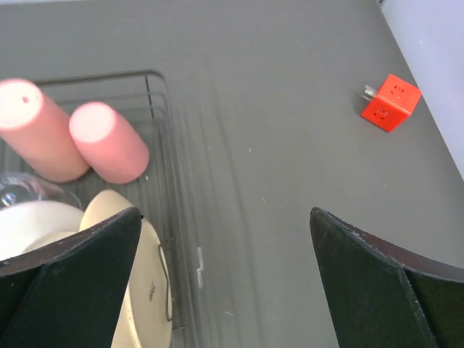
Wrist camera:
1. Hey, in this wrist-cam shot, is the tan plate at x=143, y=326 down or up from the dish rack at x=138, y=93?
down
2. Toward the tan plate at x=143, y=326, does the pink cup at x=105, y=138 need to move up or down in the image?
down
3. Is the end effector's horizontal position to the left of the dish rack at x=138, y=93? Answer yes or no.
no
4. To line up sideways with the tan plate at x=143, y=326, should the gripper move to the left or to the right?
left
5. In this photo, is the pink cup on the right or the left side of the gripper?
left
